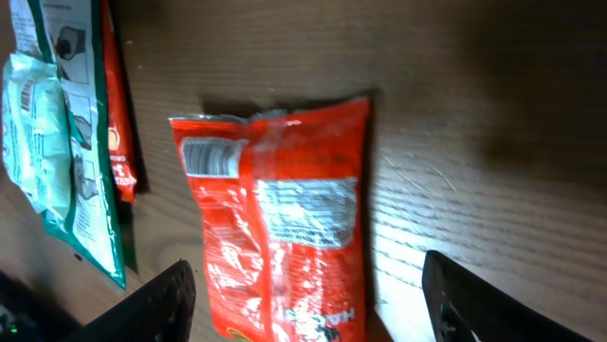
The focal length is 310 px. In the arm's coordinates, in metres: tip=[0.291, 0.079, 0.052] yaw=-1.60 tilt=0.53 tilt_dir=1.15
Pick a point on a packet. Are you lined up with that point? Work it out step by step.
Packet: pixel (36, 158)
Going straight down, the gripper lands at: (349, 230)
Gap right in the picture: about -0.260 m
Gap up in the picture: about 0.007 m
Picture right, in the arm's axes = (cos(yaw), sin(yaw)) = (cos(-1.60), sin(-1.60)) = (-0.029, -1.000)
Picture up, in the arm's axes = (-sin(yaw), cos(yaw)) = (1.000, -0.029)
Move = gap right * picture right + gap up * picture up = -0.260 * (-0.029, -1.000) + 0.007 * (1.000, -0.029) = (0.015, 0.260) m
Goal = tip + move = (0.291, 0.079) + (0.015, 0.260) = (0.306, 0.339) m
Distance to move = sqrt(0.015^2 + 0.260^2) = 0.260 m
Lined up (within 0.02 m)? 0.260 >= 0.02, so no
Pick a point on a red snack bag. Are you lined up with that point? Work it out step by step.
Red snack bag: pixel (270, 164)
Going straight down, the gripper lands at: (349, 230)
Gap right in the picture: about -0.034 m
Gap up in the picture: about 0.027 m
Picture right, in the arm's axes = (cos(yaw), sin(yaw)) = (cos(-1.60), sin(-1.60)) = (-0.029, -1.000)
Picture up, in the arm's axes = (-sin(yaw), cos(yaw)) = (1.000, -0.029)
Move = gap right * picture right + gap up * picture up = -0.034 * (-0.029, -1.000) + 0.027 * (1.000, -0.029) = (0.028, 0.033) m
Goal = tip + move = (0.291, 0.079) + (0.028, 0.033) = (0.319, 0.112) m
Distance to move = sqrt(0.028^2 + 0.033^2) = 0.043 m
Lined up (within 0.02 m)? 0.043 >= 0.02, so no
